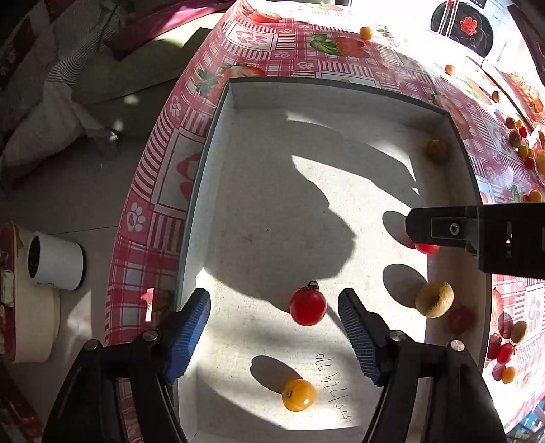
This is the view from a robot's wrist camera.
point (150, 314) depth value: 0.125 meters
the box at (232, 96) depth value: 0.176 meters
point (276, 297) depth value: 0.138 meters
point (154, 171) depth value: 0.140 meters
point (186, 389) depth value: 0.110 meters
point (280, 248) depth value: 0.148 meters
